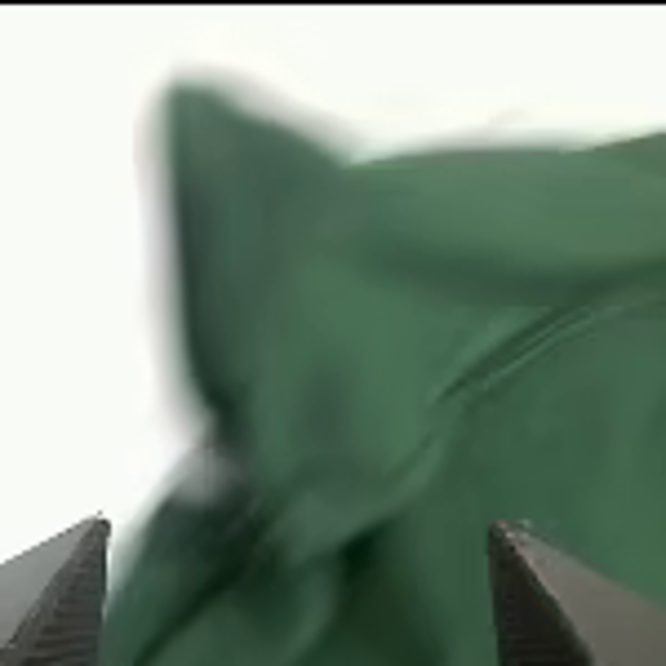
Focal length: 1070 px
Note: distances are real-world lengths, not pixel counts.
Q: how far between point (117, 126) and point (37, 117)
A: 25 mm
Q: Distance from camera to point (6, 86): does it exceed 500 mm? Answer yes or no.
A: No
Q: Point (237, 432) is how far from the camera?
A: 360 mm
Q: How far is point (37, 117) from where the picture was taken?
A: 315 mm
